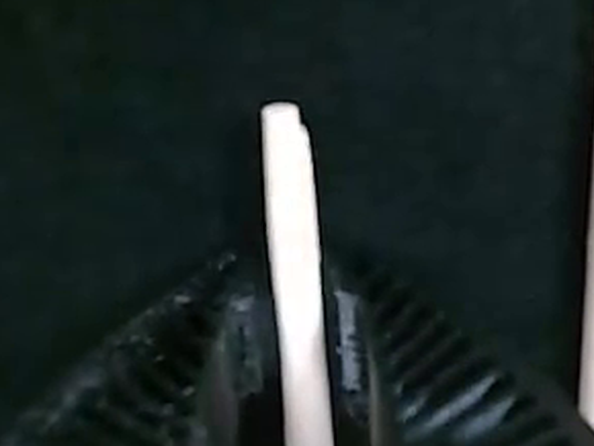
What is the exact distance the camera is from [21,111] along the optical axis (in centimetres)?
10.6

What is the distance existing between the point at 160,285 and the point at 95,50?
0.101ft

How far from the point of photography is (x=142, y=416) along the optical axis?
99 millimetres

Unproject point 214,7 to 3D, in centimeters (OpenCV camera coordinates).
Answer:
(-0.9, -2.4, 10.2)

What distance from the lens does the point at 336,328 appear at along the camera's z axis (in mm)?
117

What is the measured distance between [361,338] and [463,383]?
0.015 meters

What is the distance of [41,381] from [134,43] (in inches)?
1.84

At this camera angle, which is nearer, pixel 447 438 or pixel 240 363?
pixel 447 438

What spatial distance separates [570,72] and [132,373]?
0.061m

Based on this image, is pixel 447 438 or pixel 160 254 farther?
pixel 160 254

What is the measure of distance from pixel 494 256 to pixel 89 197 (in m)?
0.051

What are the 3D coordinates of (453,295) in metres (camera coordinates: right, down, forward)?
(0.020, 0.009, 0.121)

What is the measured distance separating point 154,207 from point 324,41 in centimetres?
2.9

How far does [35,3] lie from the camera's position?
0.331ft

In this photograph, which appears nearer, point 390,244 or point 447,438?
point 447,438

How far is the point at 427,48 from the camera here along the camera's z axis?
0.105m

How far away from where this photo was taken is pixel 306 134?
10.9cm

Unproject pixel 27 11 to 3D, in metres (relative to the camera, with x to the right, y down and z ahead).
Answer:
(-0.029, -0.023, 0.101)

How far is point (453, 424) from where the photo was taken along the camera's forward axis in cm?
9.6

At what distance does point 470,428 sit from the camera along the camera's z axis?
96 mm

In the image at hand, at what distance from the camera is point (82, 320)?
11.9 centimetres
